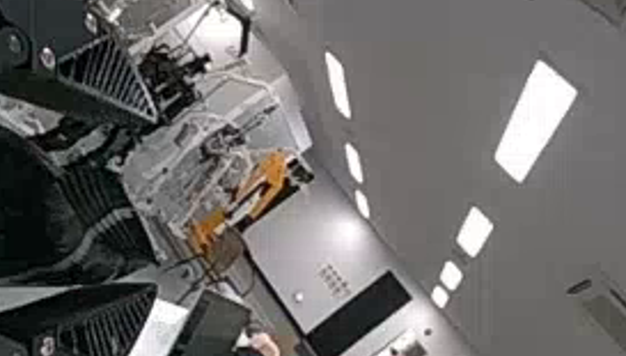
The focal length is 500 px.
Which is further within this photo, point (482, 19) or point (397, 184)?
point (397, 184)

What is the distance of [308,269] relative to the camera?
875.2cm

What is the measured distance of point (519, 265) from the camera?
4.69 m

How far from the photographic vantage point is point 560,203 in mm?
3375

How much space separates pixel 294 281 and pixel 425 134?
4755 mm

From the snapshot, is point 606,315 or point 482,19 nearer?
point 482,19

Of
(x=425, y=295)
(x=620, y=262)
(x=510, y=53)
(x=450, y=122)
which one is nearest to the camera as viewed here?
(x=510, y=53)

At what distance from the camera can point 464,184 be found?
466.0cm

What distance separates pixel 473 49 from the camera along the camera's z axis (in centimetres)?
314.6

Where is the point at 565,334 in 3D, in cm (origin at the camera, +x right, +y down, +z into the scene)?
(247.7, 153.3, 476.9)

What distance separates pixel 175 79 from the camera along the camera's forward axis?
315.4 centimetres

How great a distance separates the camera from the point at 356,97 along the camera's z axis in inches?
230.04

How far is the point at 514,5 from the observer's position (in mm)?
2569

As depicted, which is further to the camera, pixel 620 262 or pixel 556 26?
pixel 620 262

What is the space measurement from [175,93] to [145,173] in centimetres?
204.6

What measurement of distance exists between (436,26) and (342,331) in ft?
21.03

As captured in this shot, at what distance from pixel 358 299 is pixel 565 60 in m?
6.83

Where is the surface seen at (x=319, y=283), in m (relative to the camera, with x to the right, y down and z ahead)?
(0.122, 1.861, 8.698)

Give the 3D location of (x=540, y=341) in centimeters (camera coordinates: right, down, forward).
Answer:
(258.7, 185.8, 554.1)

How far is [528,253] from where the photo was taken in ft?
14.24

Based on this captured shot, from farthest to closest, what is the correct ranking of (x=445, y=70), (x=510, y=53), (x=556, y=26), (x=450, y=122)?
1. (x=450, y=122)
2. (x=445, y=70)
3. (x=510, y=53)
4. (x=556, y=26)

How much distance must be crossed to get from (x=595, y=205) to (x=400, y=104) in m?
2.18

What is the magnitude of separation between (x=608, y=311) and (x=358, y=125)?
140.67 inches
